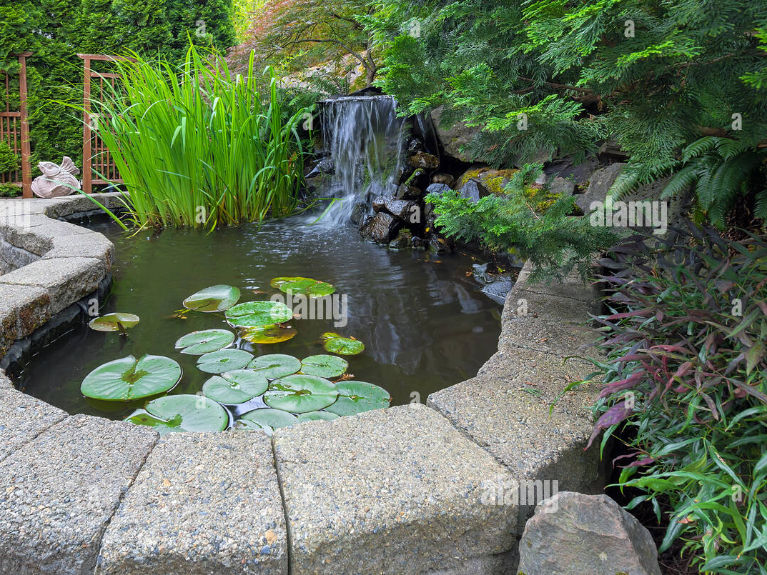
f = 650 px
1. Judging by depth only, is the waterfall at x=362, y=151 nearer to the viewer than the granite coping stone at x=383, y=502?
no
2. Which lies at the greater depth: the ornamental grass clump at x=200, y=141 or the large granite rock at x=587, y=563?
The ornamental grass clump is the more distant one.
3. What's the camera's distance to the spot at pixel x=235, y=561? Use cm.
Looks like 110.6 centimetres.
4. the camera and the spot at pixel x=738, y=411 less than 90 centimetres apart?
no
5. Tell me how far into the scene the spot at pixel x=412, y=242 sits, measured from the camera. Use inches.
Depth: 114.5 inches.
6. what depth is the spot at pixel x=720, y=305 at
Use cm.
Maybe 121.4 centimetres.
